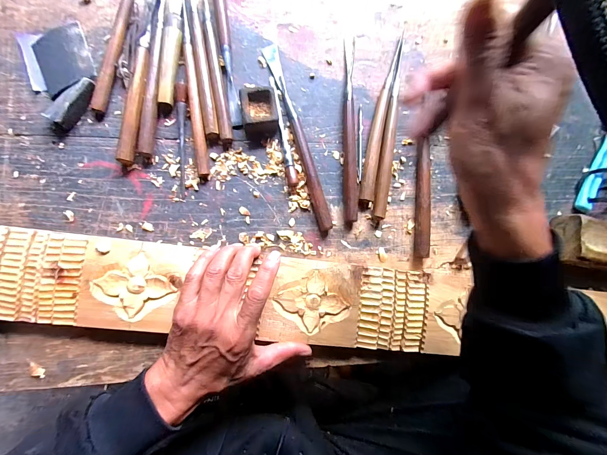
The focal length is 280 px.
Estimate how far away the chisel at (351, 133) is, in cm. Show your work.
Edges: (351, 38), (350, 229)
Real size ≈ 25.8 cm
Size in the image = √((351 - 350)² + (229 - 38)²) = 191 px
Depth = focal length × real size / size in the image = 280 × 25.8 / 191 = 37.8 cm
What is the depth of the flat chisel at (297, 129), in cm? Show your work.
Edges: (267, 45), (329, 231)
Real size ≈ 25.9 cm
Size in the image = √((329 - 267)² + (231 - 45)²) = 196 px
Depth = focal length × real size / size in the image = 280 × 25.9 / 196 = 37.0 cm
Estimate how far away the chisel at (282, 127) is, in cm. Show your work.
Edges: (274, 78), (294, 191)
Real size ≈ 15.2 cm
Size in the image = √((294 - 274)² + (191 - 78)²) = 115 px
Depth = focal length × real size / size in the image = 280 × 15.2 / 115 = 37.0 cm
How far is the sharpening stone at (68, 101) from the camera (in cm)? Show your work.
Edges: (52, 125), (94, 83)
Real size ≈ 7.3 cm
Size in the image = √((94 - 52)² + (125 - 83)²) = 59 px
Depth = focal length × real size / size in the image = 280 × 7.3 / 59 = 34.6 cm
